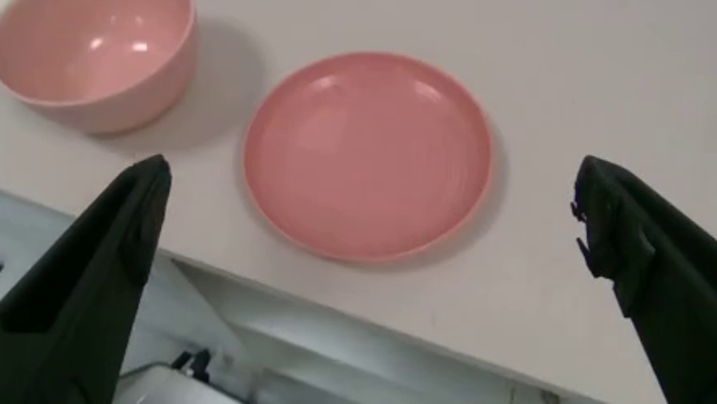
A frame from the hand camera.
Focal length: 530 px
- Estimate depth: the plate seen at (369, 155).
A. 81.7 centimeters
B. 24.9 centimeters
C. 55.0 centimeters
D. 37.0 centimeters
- D. 37.0 centimeters
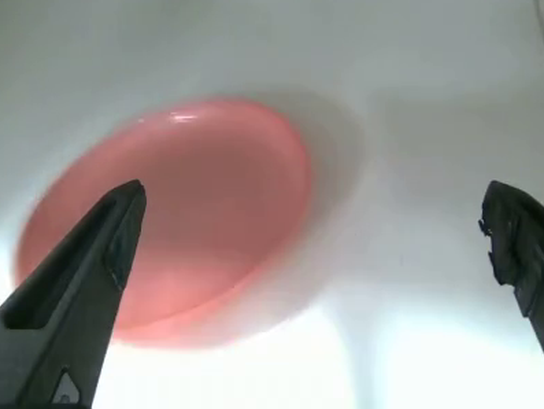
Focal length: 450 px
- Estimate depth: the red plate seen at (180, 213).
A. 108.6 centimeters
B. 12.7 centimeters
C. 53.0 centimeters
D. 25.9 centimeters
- D. 25.9 centimeters
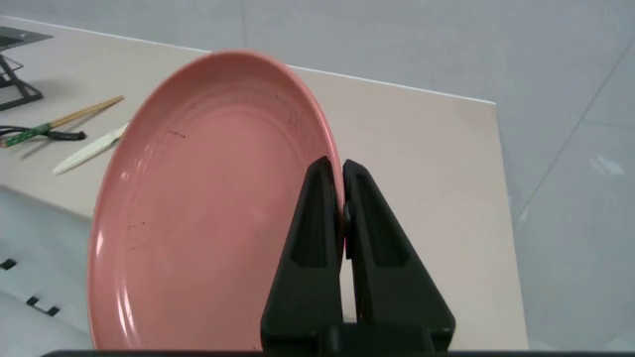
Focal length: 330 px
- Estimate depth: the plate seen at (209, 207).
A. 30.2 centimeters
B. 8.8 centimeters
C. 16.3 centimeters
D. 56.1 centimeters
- C. 16.3 centimeters
